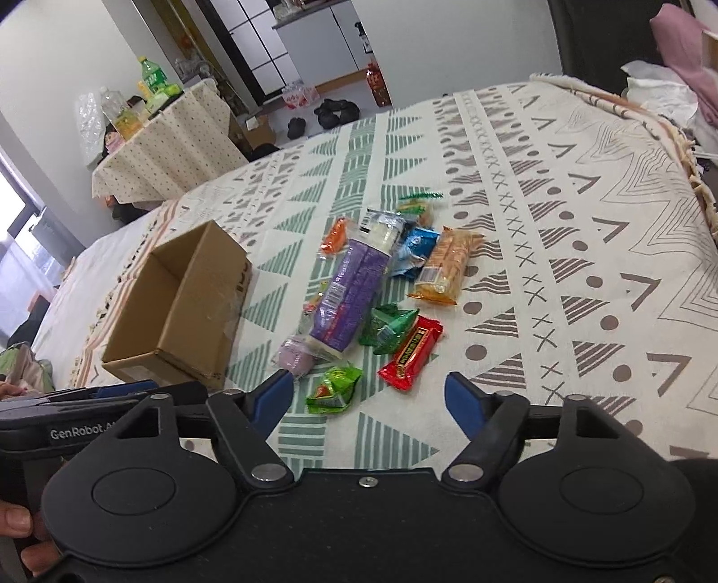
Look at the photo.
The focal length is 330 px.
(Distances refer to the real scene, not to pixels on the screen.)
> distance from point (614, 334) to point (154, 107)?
126.2 centimetres
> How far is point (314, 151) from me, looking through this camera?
65.4 centimetres
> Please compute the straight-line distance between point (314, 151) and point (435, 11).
113.9 centimetres
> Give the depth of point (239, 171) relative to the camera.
76.5 centimetres
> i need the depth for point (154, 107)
81.2 centimetres
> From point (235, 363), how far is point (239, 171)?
58.3 centimetres
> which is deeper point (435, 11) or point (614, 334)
point (435, 11)
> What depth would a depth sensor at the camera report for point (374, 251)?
31.3 centimetres
